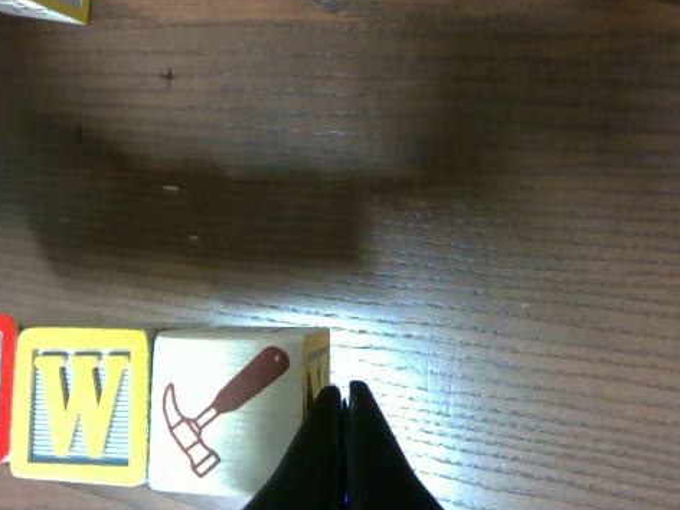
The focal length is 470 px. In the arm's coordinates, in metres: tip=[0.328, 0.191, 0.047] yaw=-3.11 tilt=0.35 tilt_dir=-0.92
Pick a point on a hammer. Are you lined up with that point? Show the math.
Hammer: pixel (270, 363)
Going straight down, the gripper lands at: (367, 335)
Offset right in the picture ≈ -0.009 m
Offset up in the picture ≈ 0.016 m (as if seen from straight overhead; perspective puts the point's pixel below the landing spot)
Picture right, in the arm's axes = (cos(yaw), sin(yaw)) = (cos(-3.11), sin(-3.11)) = (-1.000, -0.032)
Picture up, in the arm's axes = (-sin(yaw), cos(yaw)) = (0.032, -1.000)
Move = offset right × picture right + offset up × picture up = -0.009 × (-1.000, -0.032) + 0.016 × (0.032, -1.000) = (0.010, -0.016) m
New position = tip + move = (0.328, 0.191) + (0.010, -0.016) = (0.338, 0.175) m
Distance to move = √(0.010² + (-0.016)²) = 0.019 m
Lined up (within 0.02 m)? 0.019 < 0.02, so yes
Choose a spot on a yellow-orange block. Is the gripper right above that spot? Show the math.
Yellow-orange block: pixel (81, 396)
Going straight down, the gripper lands at: (367, 335)
Offset right in the picture ≈ -0.045 m
Offset up in the picture ≈ 0.008 m (as if seen from straight overhead; perspective puts the point's pixel below the landing spot)
Picture right, in the arm's axes = (cos(yaw), sin(yaw)) = (cos(-3.11), sin(-3.11)) = (-1.000, -0.032)
Picture up, in the arm's axes = (-sin(yaw), cos(yaw)) = (0.032, -1.000)
Move = offset right × picture right + offset up × picture up = -0.045 × (-1.000, -0.032) + 0.008 × (0.032, -1.000) = (0.045, -0.007) m
New position = tip + move = (0.328, 0.191) + (0.045, -0.007) = (0.373, 0.184) m
Distance to move = √(0.045² + (-0.007)²) = 0.046 m
Lined up (within 0.02 m)? 0.046 ≥ 0.02, so no
